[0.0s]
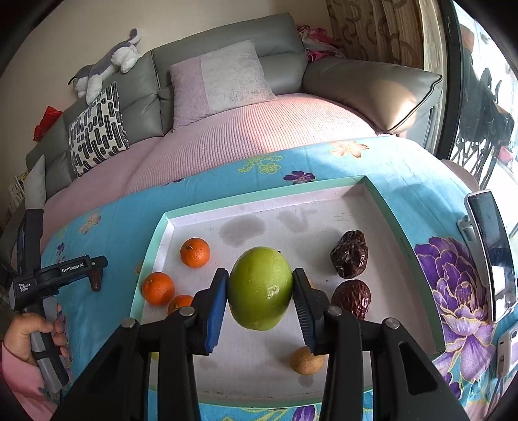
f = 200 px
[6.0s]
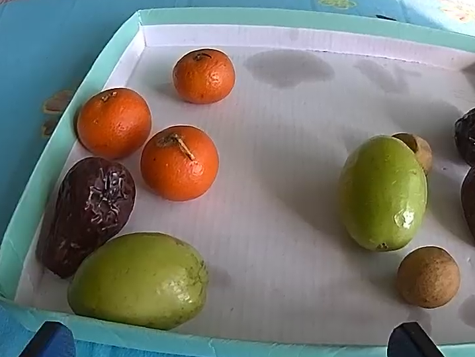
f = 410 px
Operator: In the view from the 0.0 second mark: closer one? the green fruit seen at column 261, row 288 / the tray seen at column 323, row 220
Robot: The green fruit, it seems.
